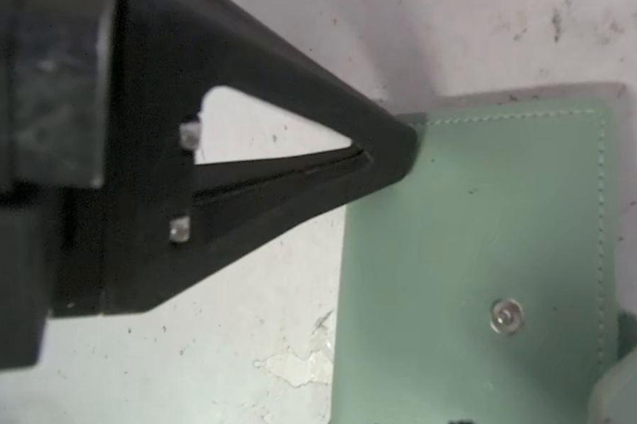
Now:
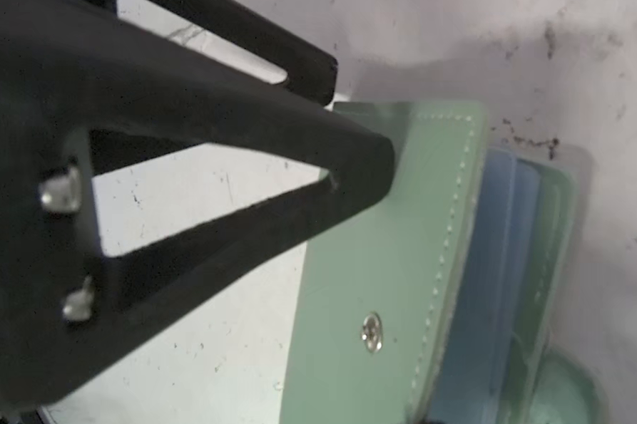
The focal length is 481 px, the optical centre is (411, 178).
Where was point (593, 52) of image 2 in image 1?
[597, 38]
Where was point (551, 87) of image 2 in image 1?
[557, 67]
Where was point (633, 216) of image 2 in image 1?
[629, 182]
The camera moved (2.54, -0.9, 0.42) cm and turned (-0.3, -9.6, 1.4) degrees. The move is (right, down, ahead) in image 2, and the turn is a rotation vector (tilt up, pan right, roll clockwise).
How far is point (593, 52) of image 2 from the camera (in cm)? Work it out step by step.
Match in image 1: (597, 38)
Lens distortion: small, but non-square pixels can throw off triangulation
Estimated depth ≈ 11.0 cm
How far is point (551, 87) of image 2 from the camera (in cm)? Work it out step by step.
Match in image 1: (557, 67)
Lens distortion: small, but non-square pixels can throw off triangulation
Estimated depth ≈ 11.6 cm
